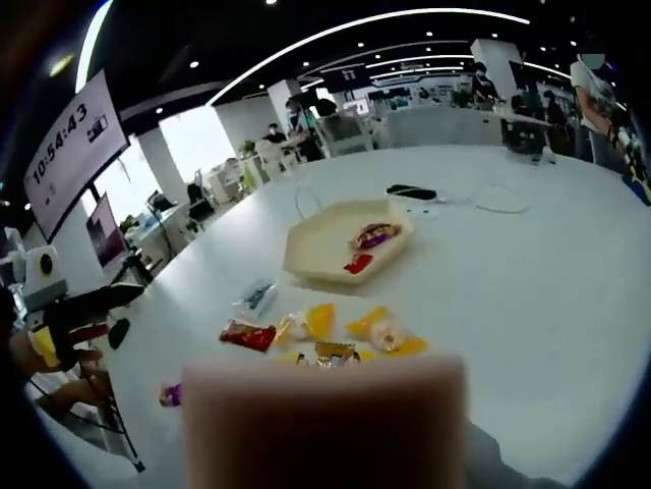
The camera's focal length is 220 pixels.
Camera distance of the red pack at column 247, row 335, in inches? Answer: ~9.6 in
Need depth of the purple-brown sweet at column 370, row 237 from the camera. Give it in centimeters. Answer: ~31.8 cm
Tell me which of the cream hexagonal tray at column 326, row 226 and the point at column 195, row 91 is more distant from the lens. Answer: The point at column 195, row 91
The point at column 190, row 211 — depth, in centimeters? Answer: ~193.3 cm
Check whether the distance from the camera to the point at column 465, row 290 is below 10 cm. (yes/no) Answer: No
